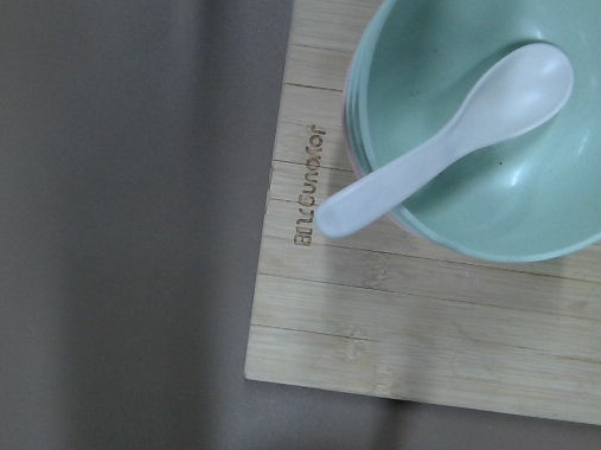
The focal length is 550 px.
Which of the point at column 372, row 158 or the mint bowl at column 570, row 181 is the shorter distance from the camera?
The point at column 372, row 158.
For this photo, is the point at column 552, row 69 or the point at column 139, row 51 closer to the camera?
The point at column 552, row 69.
What is the distance between the camera and the point at column 63, row 65 (inches)?
Approximately 13.0 inches.
